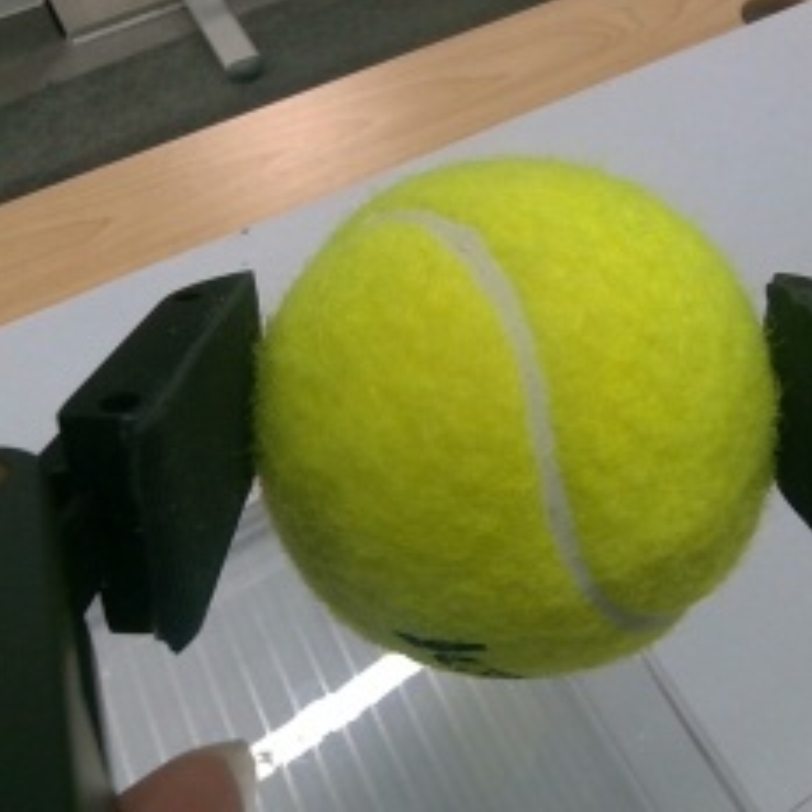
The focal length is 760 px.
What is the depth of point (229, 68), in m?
1.45
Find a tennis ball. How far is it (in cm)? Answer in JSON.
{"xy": [516, 390], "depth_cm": 6.4}
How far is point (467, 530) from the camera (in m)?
0.07
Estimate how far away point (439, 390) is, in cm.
6.5
